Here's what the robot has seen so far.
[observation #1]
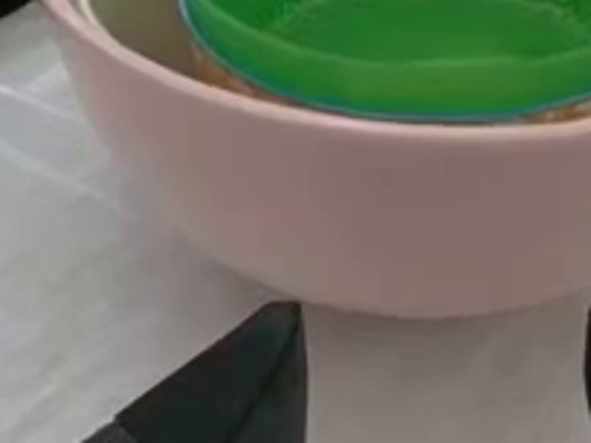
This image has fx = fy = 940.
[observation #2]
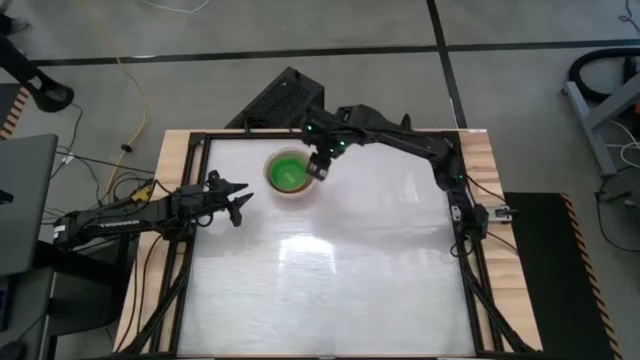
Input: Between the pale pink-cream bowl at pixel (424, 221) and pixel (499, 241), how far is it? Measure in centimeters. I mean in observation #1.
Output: approx. 1.7 cm
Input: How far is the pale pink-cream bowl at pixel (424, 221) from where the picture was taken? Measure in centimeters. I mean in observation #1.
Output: approx. 17.7 cm
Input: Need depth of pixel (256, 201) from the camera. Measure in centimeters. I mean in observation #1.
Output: approx. 18.6 cm
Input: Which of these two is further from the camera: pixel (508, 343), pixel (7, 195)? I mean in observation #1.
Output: pixel (7, 195)
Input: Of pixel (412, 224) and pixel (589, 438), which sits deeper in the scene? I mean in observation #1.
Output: pixel (589, 438)
